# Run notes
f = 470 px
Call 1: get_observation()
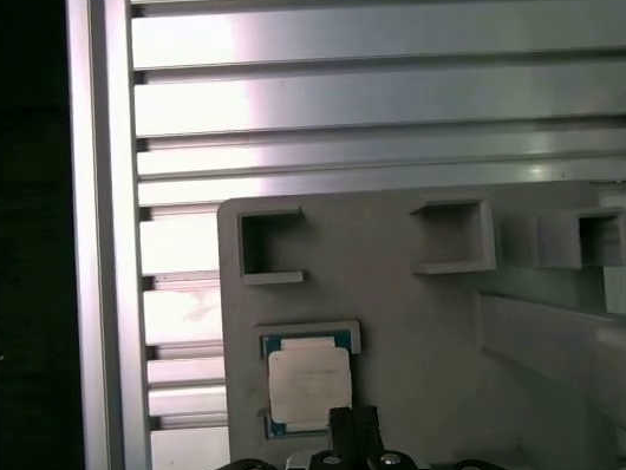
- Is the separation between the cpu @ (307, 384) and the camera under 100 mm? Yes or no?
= no
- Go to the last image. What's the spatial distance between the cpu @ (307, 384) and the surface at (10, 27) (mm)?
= 1249
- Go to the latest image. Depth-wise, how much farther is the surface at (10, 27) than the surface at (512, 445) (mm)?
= 850
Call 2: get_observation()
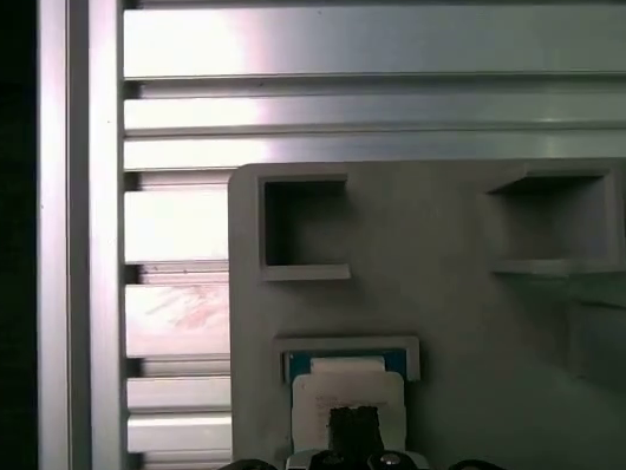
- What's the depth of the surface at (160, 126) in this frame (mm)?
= 205
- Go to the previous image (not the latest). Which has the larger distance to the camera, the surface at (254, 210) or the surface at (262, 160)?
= surface at (262, 160)
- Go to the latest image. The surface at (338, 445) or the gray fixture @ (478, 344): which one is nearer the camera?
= surface at (338, 445)
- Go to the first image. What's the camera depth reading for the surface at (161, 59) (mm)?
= 275
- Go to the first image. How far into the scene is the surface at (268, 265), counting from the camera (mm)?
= 264
